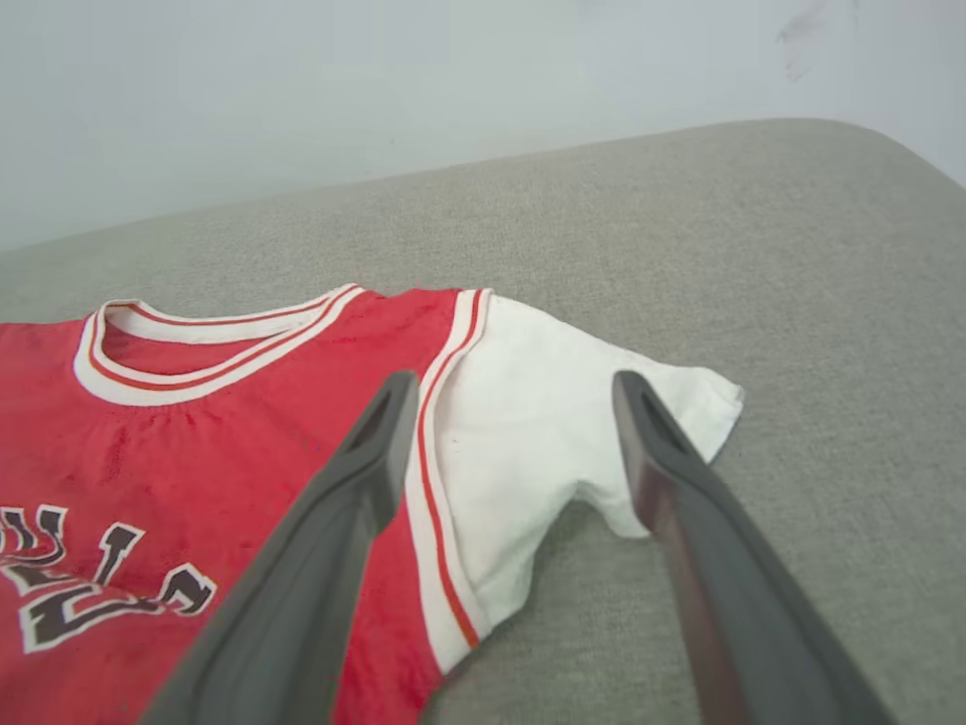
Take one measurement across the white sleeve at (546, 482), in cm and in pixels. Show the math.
Actual span ~ 11.9 cm
Endpoints: (481, 604), (619, 348)
Apparent span = sqrt((619 - 481)**2 + (604 - 348)**2) = 291 px
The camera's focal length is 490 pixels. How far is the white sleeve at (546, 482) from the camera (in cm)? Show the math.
Distance = focal length * actual span / apparent span = 490 * 11.9 / 291 = 20.0 cm
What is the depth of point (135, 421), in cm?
22.7
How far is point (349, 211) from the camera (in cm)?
36.5
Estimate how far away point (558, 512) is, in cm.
17.8
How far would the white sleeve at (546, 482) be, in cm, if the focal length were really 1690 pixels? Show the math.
Distance = focal length * actual span / apparent span = 1690 * 11.9 / 291 = 69.1 cm
